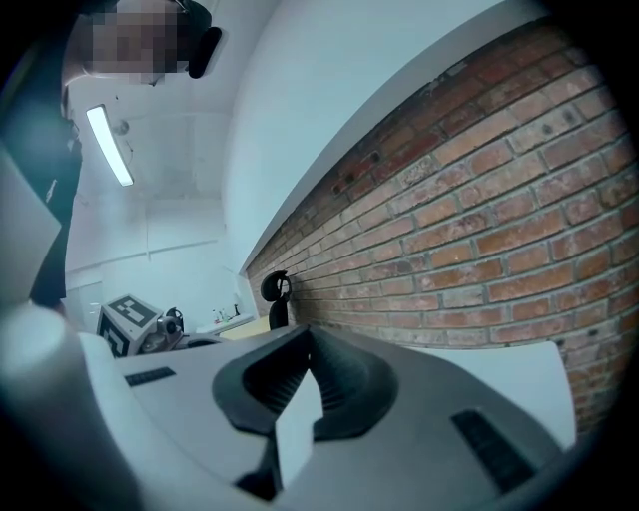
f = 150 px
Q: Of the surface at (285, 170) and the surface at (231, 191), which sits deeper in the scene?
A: surface at (231, 191)
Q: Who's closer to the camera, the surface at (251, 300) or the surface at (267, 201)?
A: surface at (267, 201)
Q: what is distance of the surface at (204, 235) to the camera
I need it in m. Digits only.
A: 2.11
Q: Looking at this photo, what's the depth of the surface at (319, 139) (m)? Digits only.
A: 0.38
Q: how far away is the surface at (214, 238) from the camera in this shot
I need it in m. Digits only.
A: 2.19
